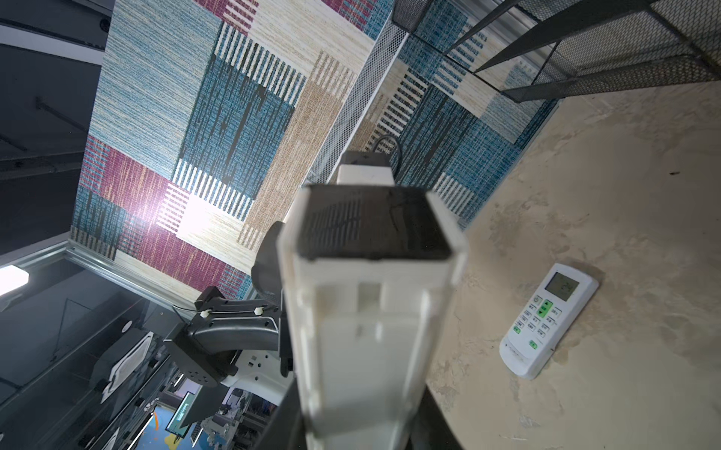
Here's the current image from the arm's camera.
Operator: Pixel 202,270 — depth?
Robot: 77.0 centimeters
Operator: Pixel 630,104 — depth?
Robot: 38.0 centimeters
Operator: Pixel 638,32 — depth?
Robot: 38.6 centimeters
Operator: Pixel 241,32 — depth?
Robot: 57.2 centimeters
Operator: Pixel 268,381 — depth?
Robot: 43.4 centimeters
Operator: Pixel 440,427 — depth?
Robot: 6.1 centimeters
